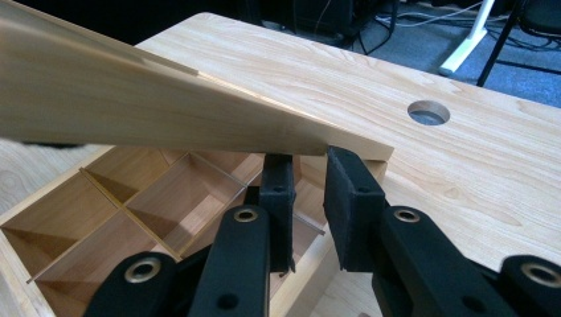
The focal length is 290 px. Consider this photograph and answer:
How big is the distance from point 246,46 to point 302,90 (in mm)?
179

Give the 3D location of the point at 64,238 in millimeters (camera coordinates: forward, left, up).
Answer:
(265, 201, -75)

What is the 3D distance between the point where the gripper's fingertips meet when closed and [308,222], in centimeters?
9.8

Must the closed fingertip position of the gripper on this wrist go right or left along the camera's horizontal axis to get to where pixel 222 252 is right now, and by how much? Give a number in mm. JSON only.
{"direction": "left", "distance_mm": 20}

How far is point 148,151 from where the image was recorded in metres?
0.302

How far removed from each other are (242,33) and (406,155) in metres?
0.409

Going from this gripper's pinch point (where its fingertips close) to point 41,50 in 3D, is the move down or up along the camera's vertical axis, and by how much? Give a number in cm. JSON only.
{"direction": "up", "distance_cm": 2.3}

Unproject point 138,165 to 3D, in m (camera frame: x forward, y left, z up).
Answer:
(0.298, 0.148, -0.008)

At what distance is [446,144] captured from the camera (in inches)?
12.81

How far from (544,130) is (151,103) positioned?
16.62 inches

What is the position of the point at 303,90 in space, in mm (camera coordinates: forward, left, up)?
(422, -35, 99)

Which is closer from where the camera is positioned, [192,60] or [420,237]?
[420,237]

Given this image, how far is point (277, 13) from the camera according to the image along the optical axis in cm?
159.7

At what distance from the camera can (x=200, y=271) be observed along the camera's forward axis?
0.213 feet

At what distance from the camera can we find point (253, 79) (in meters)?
0.453

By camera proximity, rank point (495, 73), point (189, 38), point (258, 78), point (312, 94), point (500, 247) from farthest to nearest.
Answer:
point (495, 73), point (189, 38), point (258, 78), point (312, 94), point (500, 247)

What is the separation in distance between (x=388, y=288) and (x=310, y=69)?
0.427 meters

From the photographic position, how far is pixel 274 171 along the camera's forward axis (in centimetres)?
8.8

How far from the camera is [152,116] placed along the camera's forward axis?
0.061m

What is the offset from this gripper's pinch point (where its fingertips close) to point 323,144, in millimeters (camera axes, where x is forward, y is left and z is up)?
(7, -9, 12)

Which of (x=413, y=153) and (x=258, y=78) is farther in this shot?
(x=258, y=78)

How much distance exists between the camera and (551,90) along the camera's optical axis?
124.5 cm

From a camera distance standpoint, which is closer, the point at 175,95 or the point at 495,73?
the point at 175,95

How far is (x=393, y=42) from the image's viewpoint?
65.89 inches

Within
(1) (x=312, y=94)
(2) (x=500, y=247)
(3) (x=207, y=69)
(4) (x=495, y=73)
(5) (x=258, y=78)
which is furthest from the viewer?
(4) (x=495, y=73)

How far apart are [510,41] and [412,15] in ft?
1.865
